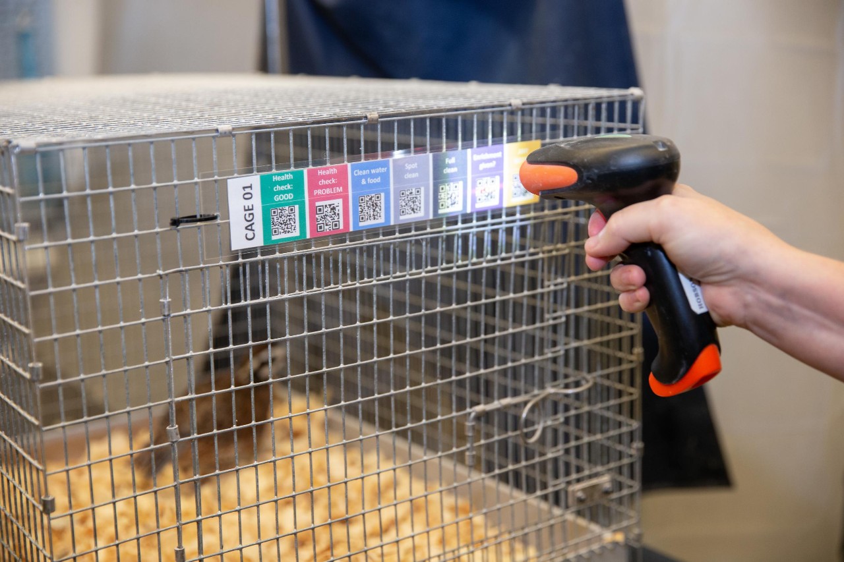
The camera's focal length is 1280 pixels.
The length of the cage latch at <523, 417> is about 11 cm.
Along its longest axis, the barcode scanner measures 18 cm.
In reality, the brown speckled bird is 10 cm wide.
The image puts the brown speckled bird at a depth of 136 cm.
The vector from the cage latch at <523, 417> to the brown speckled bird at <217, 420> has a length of 45 cm.
